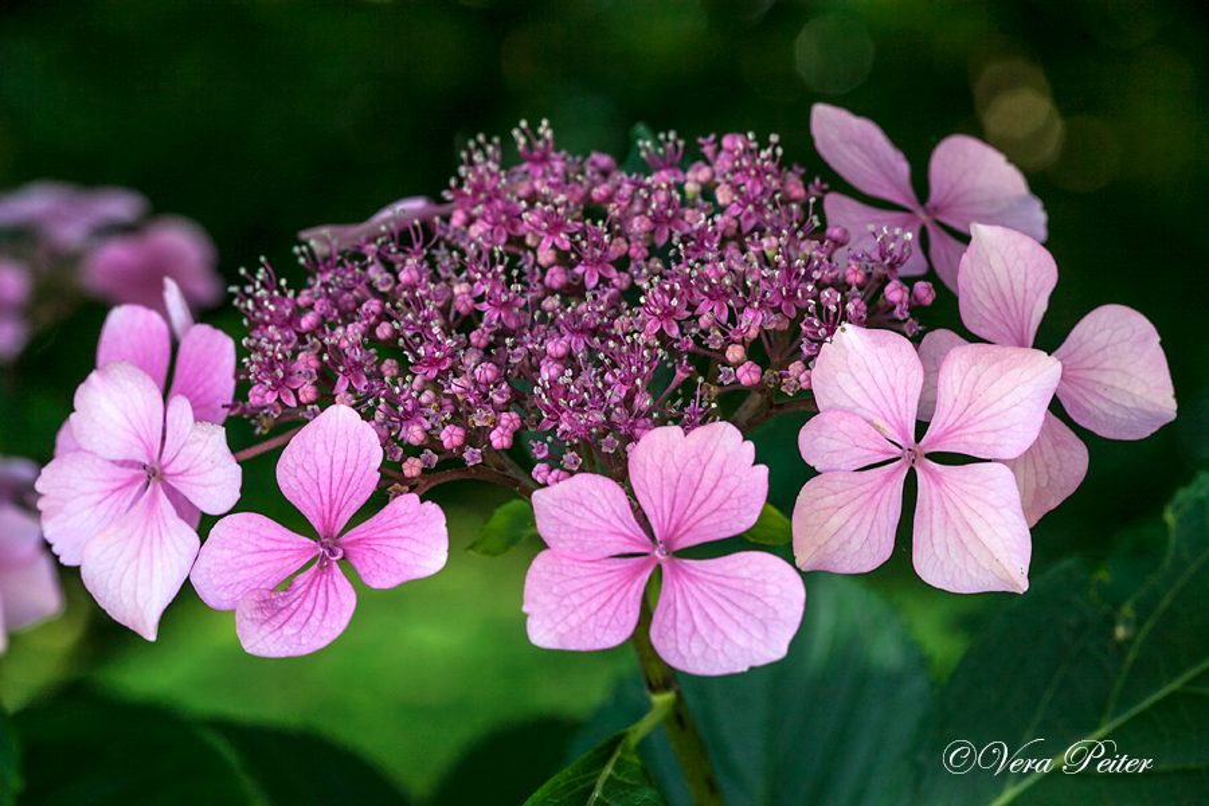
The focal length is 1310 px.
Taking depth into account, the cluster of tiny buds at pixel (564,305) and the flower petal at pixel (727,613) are 5.1 cm apart.
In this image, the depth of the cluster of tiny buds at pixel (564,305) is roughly 17.6 cm.
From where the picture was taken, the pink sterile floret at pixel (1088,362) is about 16.5 cm away.
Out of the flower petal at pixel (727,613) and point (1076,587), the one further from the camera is point (1076,587).
